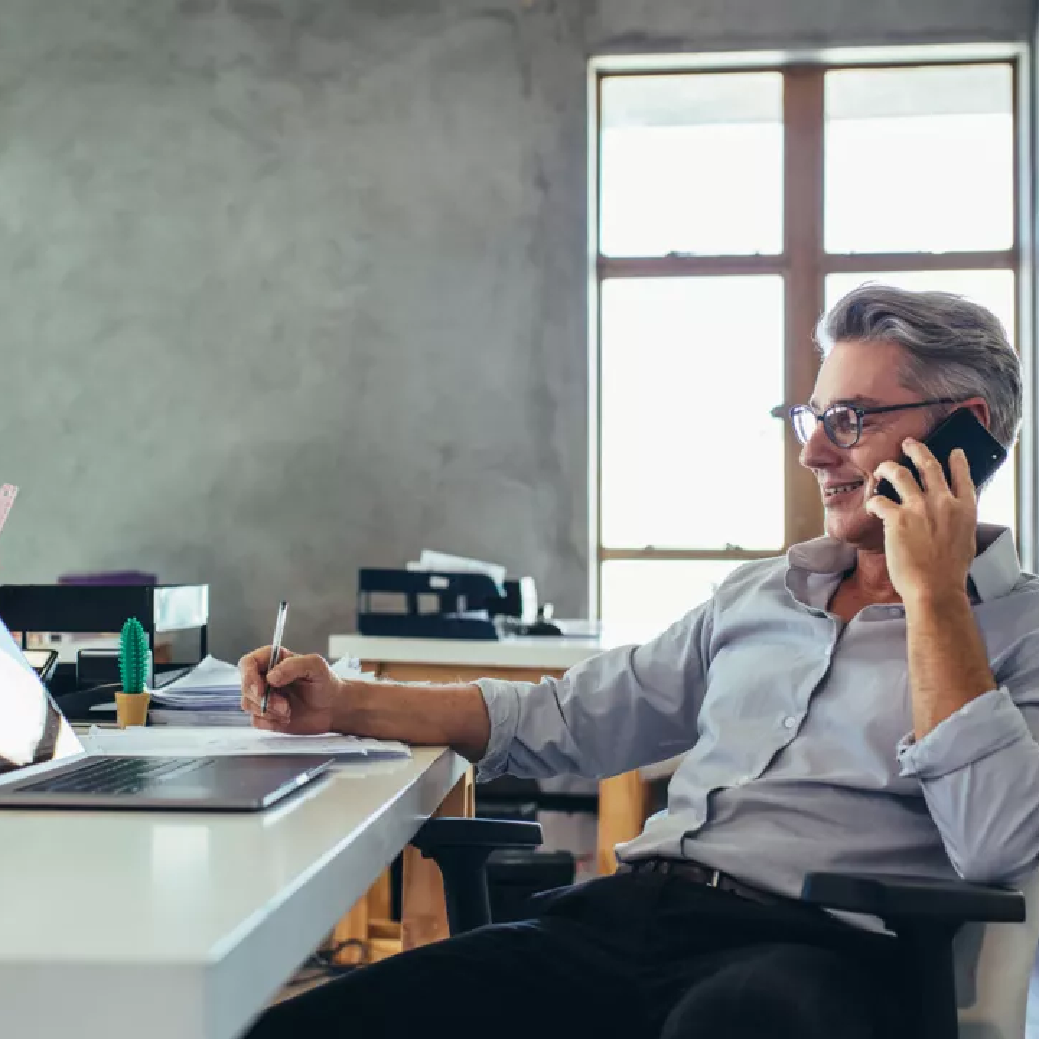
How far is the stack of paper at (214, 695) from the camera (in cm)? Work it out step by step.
Edges: (91, 710), (372, 679)
True size ≈ 32.4 cm
Size in pixels = √((372 − 91)² + (710 − 679)²) = 283 px
Focal length ≈ 1310 px
Depth = focal length × true size / size in pixels = 1310 × 32.4 / 283 = 150.0 cm
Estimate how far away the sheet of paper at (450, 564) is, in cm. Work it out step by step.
Edges: (407, 562), (506, 577)
True size ≈ 25.2 cm
Size in pixels = √((506 − 407)² + (577 − 562)²) = 100 px
Depth = focal length × true size / size in pixels = 1310 × 25.2 / 100 = 330.1 cm
